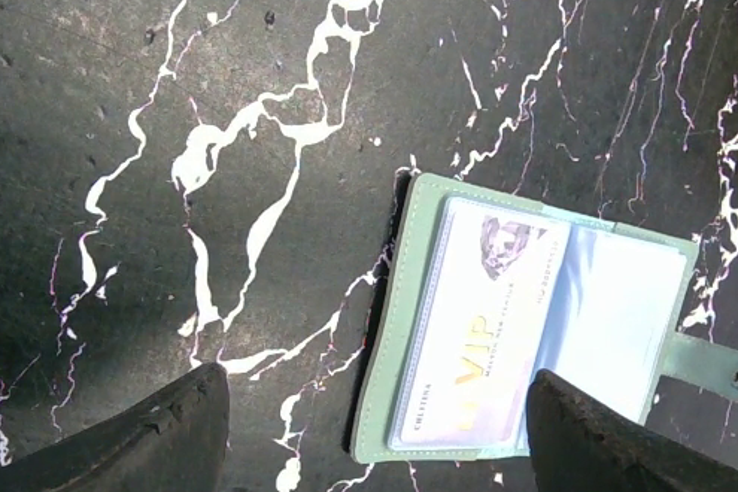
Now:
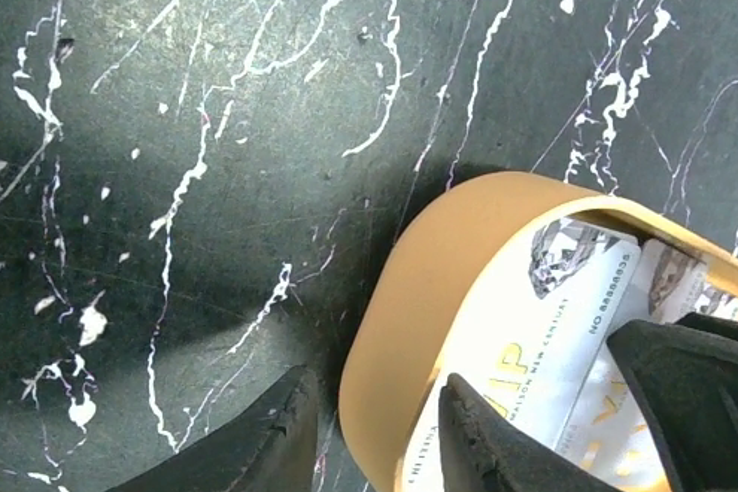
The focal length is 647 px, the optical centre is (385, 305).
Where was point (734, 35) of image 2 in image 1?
out of view
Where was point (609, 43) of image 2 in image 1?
out of view
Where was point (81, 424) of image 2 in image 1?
out of view
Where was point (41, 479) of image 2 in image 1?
[495, 14]
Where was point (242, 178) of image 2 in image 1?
out of view
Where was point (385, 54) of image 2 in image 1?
out of view
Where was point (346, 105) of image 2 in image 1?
out of view
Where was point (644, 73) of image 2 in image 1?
out of view
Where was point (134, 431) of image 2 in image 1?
[546, 0]
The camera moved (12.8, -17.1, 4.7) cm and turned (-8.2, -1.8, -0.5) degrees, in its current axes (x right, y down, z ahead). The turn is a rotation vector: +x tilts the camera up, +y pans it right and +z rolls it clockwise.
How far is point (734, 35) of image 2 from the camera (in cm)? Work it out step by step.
Same point in image 1: out of view, so can't triangulate
Depth ≈ 20.6 cm
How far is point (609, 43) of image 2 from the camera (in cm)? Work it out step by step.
Same point in image 1: out of view, so can't triangulate
Depth ≈ 18.4 cm
